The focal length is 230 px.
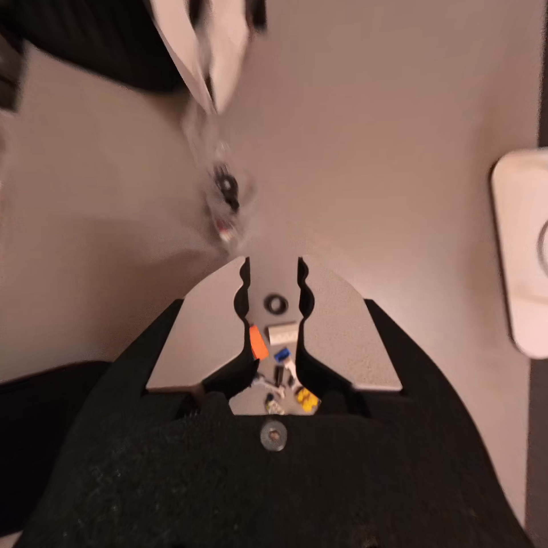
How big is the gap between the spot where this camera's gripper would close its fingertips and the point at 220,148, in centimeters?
16.7

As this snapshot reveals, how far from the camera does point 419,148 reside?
25.4 cm

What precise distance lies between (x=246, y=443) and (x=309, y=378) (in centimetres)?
3.0

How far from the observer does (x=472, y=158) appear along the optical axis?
0.842 feet

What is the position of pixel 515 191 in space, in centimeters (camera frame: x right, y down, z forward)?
(26.6, -9.1, 25.3)

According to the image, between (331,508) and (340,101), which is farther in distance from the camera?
(340,101)

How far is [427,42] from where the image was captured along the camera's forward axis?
0.850 feet

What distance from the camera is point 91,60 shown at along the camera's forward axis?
0.736 ft

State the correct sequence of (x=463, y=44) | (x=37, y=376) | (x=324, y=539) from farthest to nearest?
(x=463, y=44), (x=37, y=376), (x=324, y=539)

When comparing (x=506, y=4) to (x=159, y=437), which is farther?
(x=506, y=4)

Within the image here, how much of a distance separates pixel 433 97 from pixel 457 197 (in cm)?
11.6

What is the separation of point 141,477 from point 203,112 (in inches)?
11.47

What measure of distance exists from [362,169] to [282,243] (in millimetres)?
118

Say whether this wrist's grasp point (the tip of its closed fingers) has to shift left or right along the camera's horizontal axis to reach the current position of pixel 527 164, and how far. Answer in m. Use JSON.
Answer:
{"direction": "right", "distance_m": 0.282}

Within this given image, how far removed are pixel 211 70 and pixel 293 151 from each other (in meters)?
0.11

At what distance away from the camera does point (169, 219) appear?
235mm

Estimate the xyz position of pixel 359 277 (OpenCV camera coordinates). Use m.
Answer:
(0.091, 0.004, 0.245)

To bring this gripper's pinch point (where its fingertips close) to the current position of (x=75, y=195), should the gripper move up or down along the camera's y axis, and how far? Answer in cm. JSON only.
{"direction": "up", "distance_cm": 7.0}

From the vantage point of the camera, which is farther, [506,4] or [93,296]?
[506,4]

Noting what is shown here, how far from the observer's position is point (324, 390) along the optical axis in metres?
0.07

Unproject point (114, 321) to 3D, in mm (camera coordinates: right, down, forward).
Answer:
(-159, 47, 228)

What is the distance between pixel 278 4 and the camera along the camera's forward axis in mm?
251

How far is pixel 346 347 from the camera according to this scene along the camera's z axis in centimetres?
7.3

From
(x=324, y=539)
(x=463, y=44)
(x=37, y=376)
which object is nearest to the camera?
(x=324, y=539)

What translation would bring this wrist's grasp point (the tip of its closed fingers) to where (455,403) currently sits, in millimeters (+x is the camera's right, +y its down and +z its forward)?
(46, 42, -85)

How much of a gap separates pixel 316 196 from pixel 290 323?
5.41 inches

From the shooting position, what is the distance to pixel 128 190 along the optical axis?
0.768 ft
